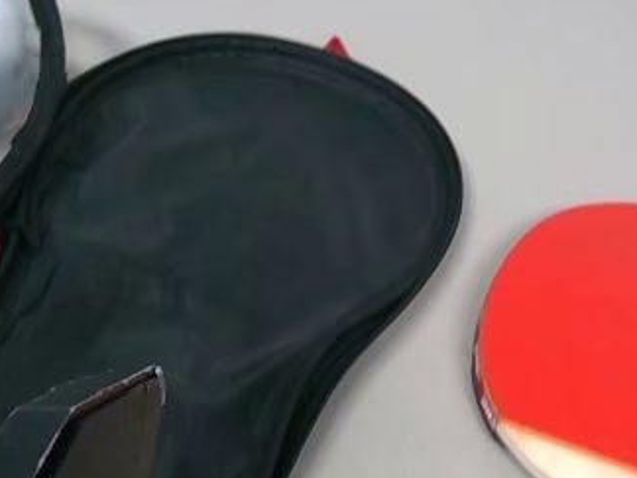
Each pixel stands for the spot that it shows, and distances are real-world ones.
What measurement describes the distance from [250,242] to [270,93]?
0.301 ft

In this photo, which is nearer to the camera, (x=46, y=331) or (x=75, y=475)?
(x=75, y=475)

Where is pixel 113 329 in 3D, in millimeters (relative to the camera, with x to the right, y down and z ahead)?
(-69, 31, 262)

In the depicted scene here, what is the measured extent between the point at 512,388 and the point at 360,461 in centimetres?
5.6

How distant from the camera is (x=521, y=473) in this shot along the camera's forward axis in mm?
244

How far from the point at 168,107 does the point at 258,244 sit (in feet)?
0.285

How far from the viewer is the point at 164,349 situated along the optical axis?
0.845 ft

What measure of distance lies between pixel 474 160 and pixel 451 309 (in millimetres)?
91

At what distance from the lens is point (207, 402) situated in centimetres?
24.2

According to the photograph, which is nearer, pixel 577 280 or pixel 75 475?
pixel 75 475

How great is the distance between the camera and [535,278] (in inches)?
11.48

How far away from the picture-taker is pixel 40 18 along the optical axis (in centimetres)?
32.1

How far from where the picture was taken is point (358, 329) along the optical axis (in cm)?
26.9

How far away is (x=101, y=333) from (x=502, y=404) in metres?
0.135

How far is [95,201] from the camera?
0.300 m

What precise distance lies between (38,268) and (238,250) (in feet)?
0.235

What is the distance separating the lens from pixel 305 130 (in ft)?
1.133

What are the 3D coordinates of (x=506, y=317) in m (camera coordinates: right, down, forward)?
(0.067, 0.028, 0.275)

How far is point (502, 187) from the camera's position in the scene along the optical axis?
0.343m

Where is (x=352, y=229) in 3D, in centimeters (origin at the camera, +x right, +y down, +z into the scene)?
(1.3, -0.3, 30.6)
